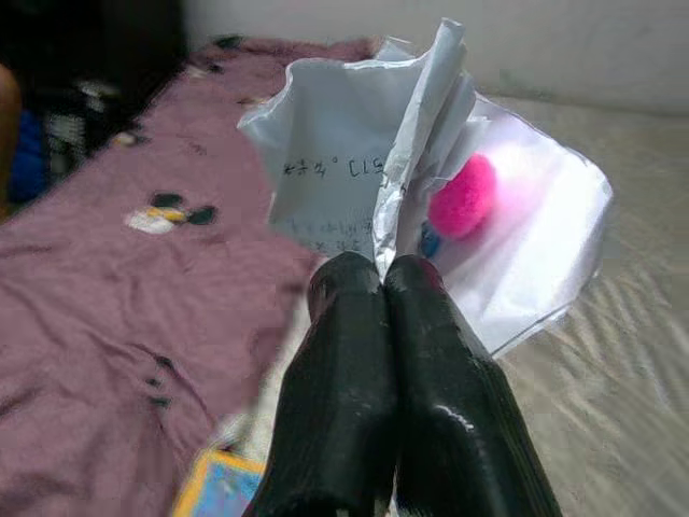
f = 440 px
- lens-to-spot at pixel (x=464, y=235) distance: 13.8 centimetres
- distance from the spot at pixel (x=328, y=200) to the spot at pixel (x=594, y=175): 7.2 centimetres
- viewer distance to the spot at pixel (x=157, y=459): 38.2 centimetres
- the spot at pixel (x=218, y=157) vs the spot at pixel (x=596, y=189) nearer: the spot at pixel (x=596, y=189)
